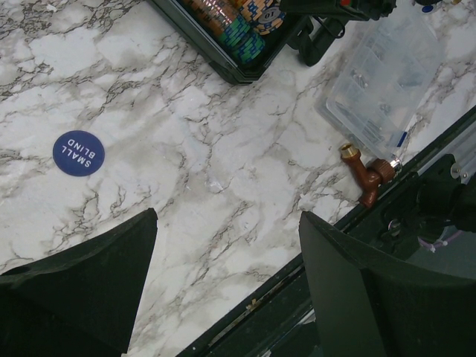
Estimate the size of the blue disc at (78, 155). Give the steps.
Physical size: about 4.8 cm
Edge pixels: (78, 130), (78, 176)
Size in pixels = 176 - 130 = 46 px
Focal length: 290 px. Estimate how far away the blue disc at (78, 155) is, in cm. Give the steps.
Distance = focal length * physical size / size in pixels = 290 * 4.8 / 46 = 30.3 cm
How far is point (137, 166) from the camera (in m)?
0.327
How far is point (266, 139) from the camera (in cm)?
38.8
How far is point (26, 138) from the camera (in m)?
0.282
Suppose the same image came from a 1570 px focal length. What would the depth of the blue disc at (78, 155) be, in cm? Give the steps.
Distance = focal length * physical size / size in pixels = 1570 * 4.8 / 46 = 163.8 cm
